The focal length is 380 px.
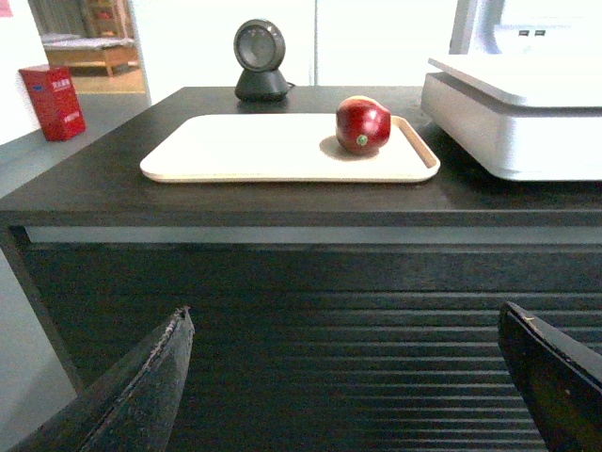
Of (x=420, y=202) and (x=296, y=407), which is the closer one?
(x=420, y=202)

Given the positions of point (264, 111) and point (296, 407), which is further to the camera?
point (264, 111)

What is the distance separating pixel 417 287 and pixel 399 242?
0.05 metres

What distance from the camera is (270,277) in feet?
1.14

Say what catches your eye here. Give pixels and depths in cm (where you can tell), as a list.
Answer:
- dark red mango (363, 123): 40.1 cm
- white scale (517, 114): 31.0 cm
- checkout (282, 310): 36.4 cm
- red box (52, 102)
- beige tray (254, 152)
- stand (260, 62): 67.6 cm

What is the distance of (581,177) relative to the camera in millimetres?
323

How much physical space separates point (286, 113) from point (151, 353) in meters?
0.58

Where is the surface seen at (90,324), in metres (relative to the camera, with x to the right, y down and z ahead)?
(-0.223, 0.092, 0.382)

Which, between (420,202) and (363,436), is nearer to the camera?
(420,202)

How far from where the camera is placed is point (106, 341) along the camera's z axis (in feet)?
1.29

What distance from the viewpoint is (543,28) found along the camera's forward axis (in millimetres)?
571

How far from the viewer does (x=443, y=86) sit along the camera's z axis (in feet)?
1.51

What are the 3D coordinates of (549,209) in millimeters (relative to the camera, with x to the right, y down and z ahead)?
(201, -21, 318)

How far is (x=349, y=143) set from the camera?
0.41 m

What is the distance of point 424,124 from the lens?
544mm

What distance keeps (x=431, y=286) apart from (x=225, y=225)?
0.20m

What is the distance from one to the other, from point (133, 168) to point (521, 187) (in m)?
0.40

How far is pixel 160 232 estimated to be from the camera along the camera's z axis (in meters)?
0.34
